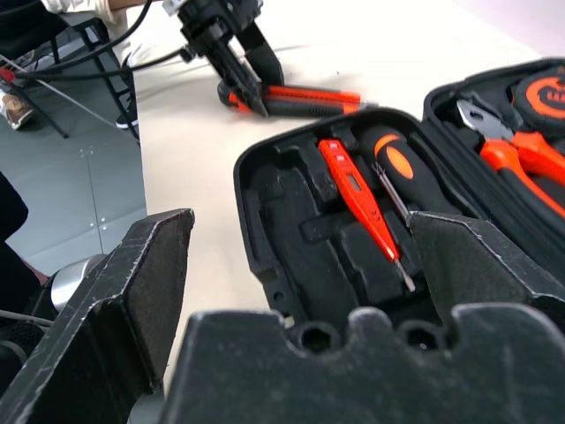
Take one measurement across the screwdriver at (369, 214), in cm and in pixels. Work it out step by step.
True size: about 1.5 cm
Endpoints: (358, 220), (379, 209)
Size in the image = sqrt((379 - 358)^2 + (220 - 209)^2) = 24 px
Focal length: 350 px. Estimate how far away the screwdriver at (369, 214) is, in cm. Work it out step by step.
Depth = focal length * true size / size in the image = 350 * 1.5 / 24 = 21.9 cm
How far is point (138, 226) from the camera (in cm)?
7.5
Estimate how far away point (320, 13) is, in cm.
44.0
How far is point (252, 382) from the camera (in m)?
0.042
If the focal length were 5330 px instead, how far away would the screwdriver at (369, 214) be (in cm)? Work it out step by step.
Depth = focal length * true size / size in the image = 5330 * 1.5 / 24 = 333.1 cm
